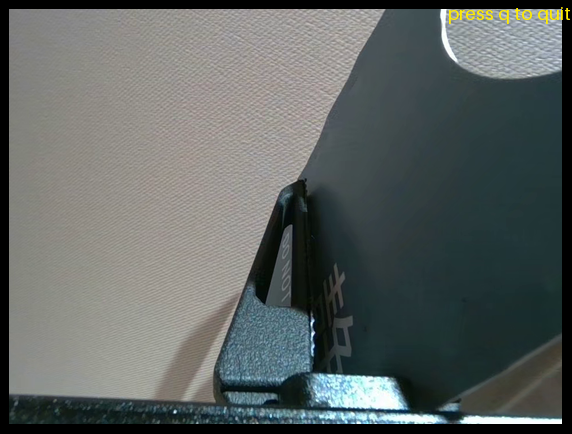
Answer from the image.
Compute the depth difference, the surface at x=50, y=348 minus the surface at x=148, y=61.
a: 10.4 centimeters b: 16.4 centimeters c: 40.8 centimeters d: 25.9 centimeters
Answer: a
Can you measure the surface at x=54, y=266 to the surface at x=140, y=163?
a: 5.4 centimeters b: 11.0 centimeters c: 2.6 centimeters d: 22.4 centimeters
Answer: b
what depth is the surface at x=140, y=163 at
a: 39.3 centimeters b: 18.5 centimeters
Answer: b
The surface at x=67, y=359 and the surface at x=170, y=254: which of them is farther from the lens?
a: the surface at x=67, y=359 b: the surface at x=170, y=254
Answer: a
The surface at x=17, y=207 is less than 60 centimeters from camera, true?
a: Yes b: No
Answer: a
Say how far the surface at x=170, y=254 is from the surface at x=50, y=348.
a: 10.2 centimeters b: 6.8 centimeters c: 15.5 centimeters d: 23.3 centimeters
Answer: c
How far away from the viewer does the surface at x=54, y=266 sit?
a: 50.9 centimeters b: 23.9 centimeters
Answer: b
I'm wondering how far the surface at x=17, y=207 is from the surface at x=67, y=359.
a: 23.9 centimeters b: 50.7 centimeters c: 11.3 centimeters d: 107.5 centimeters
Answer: c
